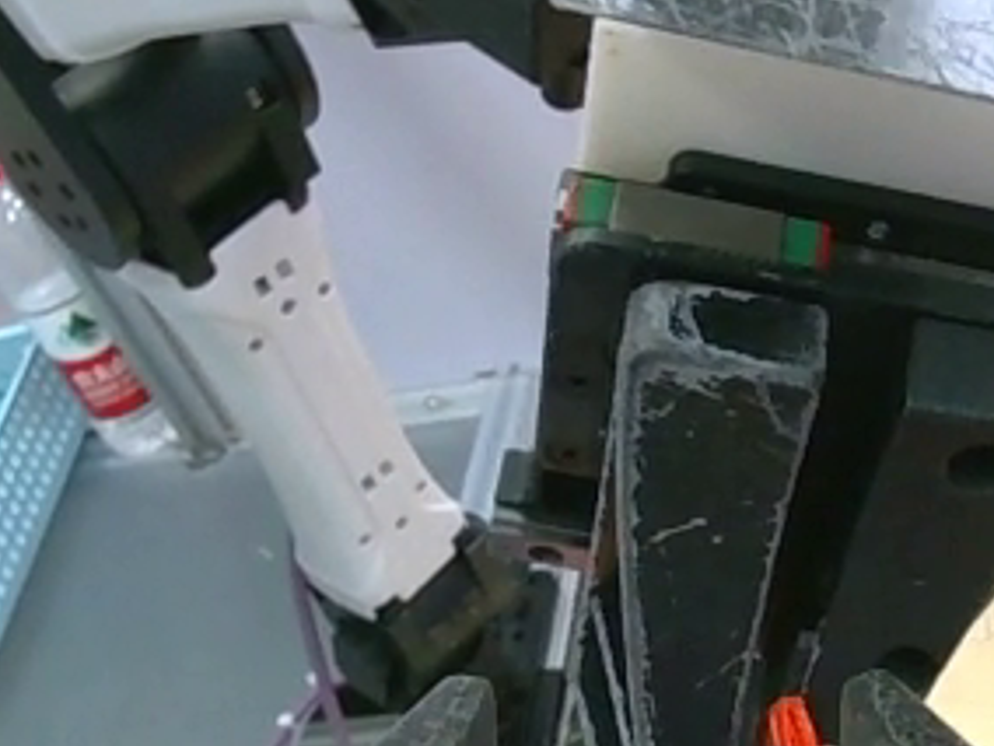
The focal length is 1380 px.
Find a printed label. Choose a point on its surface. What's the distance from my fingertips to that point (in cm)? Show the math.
Where the fingertips would meet: at (667, 693), depth ≈ 15.0 cm
Printed label: at (75, 337), depth ≈ 93.0 cm
Forward = object depth − fingertip depth = 93.0 − 15.0 = 78.0 cm
Right of the fingertips ≈ -40.8 cm
Down from the fingertips ≈ -15.8 cm
Distance = √(forward² + right² + down²) = √(78.0² + (-40.8)² + (-15.8)²) = 89.4 cm
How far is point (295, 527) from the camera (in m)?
0.59
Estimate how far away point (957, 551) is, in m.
0.16
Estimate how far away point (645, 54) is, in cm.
14.8
